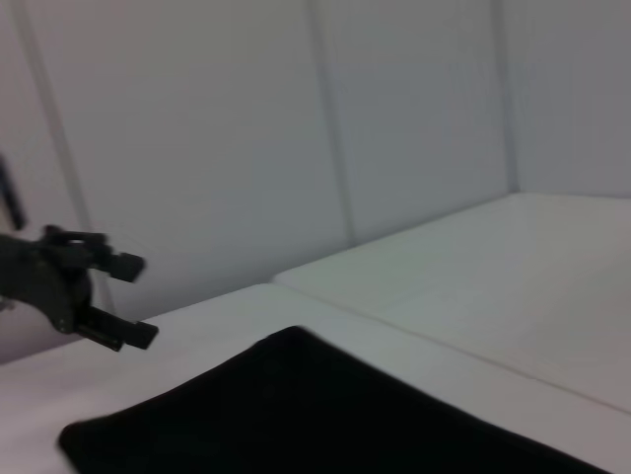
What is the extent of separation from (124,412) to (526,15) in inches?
36.44

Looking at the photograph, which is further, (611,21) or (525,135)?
(525,135)

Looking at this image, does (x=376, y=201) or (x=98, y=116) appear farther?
(x=376, y=201)

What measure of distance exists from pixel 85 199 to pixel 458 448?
56.1cm

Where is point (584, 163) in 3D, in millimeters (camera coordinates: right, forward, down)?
(465, 1067, -133)

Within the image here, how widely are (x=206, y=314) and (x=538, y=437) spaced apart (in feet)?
1.497

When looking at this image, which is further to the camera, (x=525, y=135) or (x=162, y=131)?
(x=525, y=135)

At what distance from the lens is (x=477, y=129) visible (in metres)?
1.112

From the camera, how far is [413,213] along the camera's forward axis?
1.058 meters

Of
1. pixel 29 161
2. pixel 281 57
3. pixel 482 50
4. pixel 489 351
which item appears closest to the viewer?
pixel 489 351

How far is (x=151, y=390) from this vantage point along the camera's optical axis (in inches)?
22.70

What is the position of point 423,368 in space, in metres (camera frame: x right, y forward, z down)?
(0.092, 0.541, 0.118)

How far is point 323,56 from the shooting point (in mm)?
911

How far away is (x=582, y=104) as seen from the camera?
40.74 inches

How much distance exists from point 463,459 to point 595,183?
31.37 inches

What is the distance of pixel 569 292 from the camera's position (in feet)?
2.192

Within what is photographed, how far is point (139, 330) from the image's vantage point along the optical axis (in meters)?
0.506

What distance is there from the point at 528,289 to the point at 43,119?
0.610 metres

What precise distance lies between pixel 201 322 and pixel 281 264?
0.713 ft

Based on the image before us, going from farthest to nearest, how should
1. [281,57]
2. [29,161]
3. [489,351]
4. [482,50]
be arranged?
[482,50]
[281,57]
[29,161]
[489,351]

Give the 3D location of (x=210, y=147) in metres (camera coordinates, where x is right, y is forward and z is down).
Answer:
(-0.156, 0.840, -0.127)

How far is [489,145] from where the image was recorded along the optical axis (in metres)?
1.134

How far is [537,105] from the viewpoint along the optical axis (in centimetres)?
109.8
